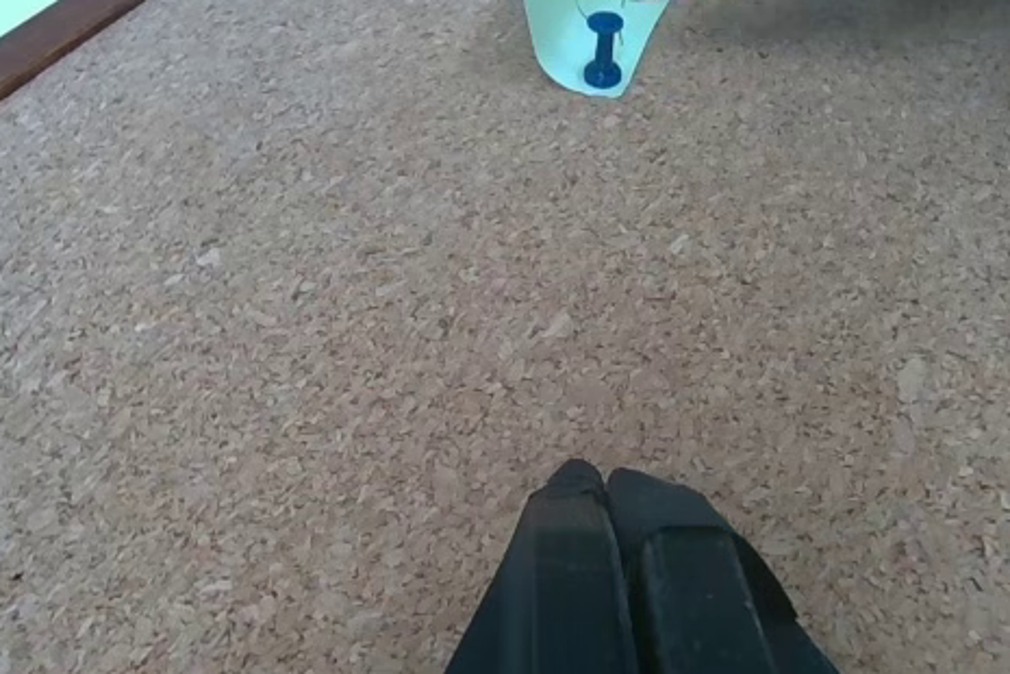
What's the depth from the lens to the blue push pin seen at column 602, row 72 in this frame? 16.4 cm
